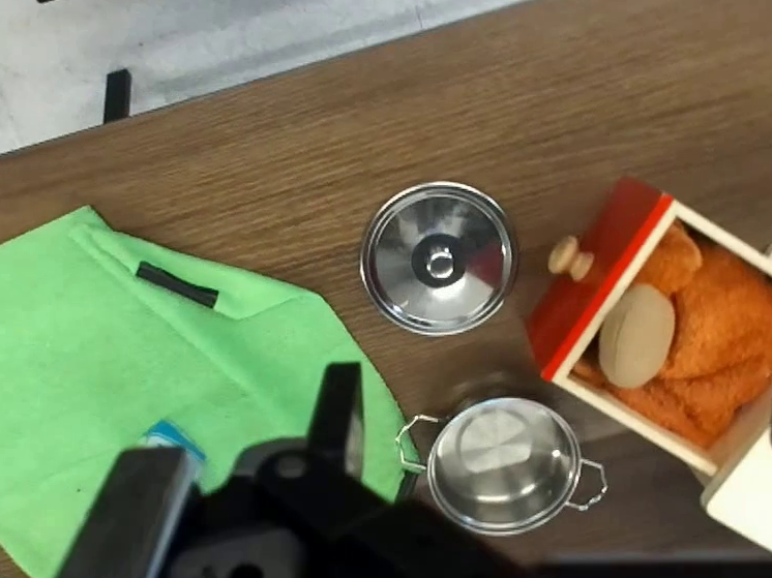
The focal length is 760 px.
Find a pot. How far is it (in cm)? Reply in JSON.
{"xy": [503, 462], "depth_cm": 51.6}
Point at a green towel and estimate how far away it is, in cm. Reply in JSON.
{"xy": [41, 365], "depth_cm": 47.0}
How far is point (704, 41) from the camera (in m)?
0.441
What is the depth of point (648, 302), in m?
0.406
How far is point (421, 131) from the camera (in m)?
0.447
